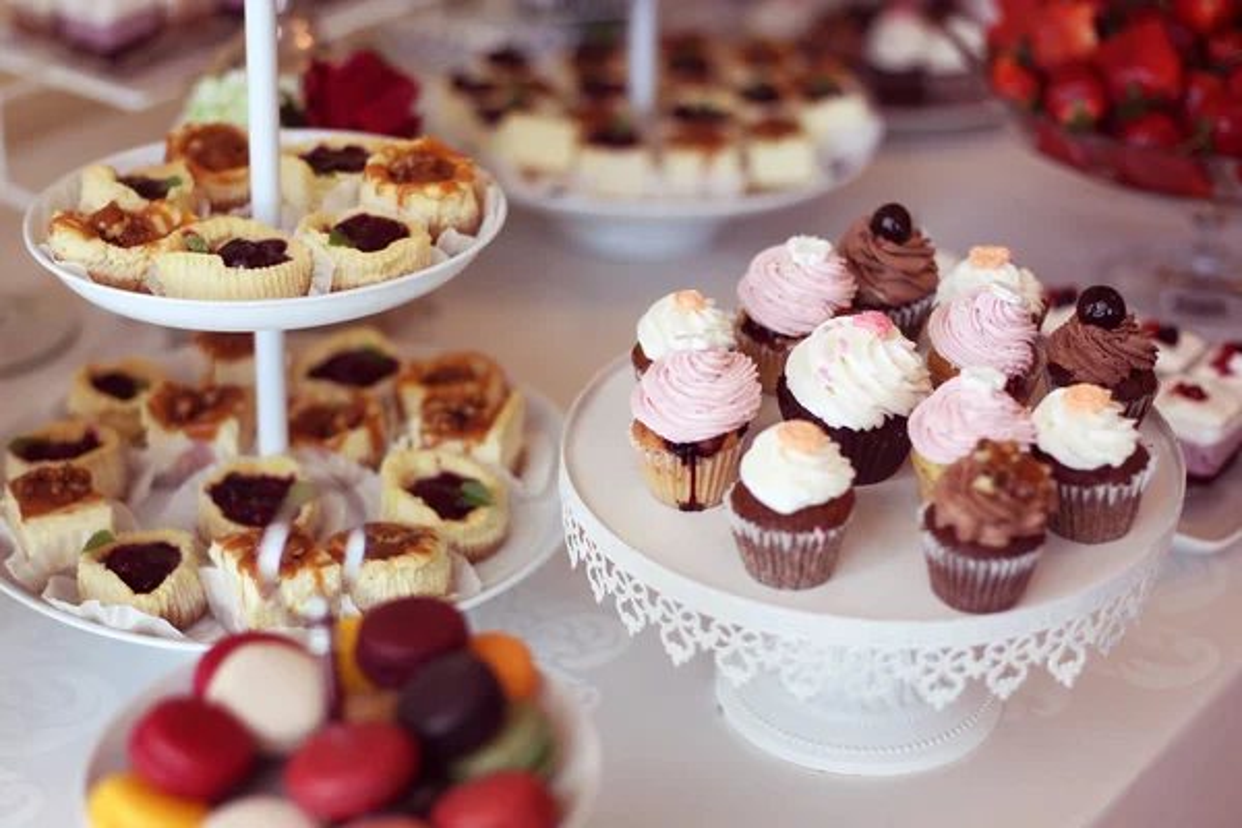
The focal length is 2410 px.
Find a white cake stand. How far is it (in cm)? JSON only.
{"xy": [860, 619], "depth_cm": 89.5}
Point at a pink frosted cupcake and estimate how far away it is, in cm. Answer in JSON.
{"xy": [694, 425], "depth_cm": 95.3}
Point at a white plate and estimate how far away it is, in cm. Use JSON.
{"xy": [239, 309], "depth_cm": 94.9}
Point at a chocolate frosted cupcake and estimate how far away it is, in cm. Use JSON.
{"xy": [988, 526], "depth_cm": 89.1}
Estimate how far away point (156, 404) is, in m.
1.122
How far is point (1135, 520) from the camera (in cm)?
95.3
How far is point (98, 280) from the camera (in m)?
0.983
